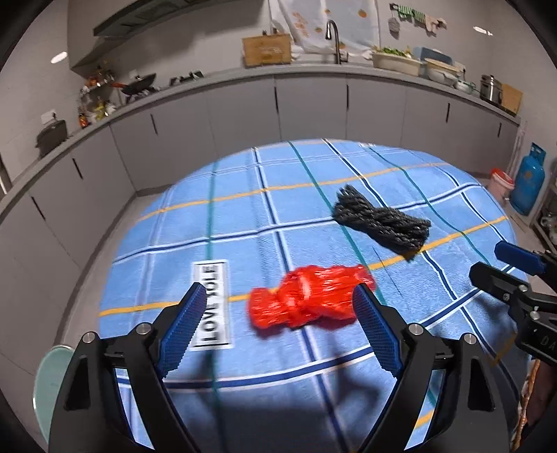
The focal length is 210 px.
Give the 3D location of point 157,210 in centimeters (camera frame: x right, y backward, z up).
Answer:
(-18.5, -29.0, 2.8)

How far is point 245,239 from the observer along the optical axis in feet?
0.80

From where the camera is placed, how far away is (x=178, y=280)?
200 millimetres

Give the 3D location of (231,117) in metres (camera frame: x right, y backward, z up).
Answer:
(-0.292, -1.184, 0.688)

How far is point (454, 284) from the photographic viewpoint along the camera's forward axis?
6.56 inches

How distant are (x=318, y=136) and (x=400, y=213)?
1221 mm

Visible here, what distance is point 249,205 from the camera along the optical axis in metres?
0.29

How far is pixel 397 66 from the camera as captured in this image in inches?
37.78

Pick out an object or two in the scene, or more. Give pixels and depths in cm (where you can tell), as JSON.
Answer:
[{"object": "crumpled red plastic bag", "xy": [306, 307], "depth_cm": 15.0}, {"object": "white printed label", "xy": [211, 303]}, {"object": "red-lidded bucket", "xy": [501, 181]}, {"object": "blue gas cylinder", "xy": [529, 181]}, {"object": "blue checked tablecloth", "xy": [244, 209], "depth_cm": 28.1}, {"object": "pale green trash bin", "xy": [49, 376]}]

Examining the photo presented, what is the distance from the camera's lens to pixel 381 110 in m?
1.12

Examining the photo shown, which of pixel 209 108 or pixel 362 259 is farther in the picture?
pixel 209 108

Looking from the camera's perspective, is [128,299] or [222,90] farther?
[222,90]

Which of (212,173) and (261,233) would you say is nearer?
(261,233)

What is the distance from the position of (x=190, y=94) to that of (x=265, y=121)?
519mm

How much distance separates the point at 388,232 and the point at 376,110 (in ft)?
4.25

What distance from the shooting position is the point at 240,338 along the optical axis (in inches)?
6.23

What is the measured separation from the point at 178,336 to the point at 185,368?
97 millimetres

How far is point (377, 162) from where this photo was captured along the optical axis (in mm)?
349
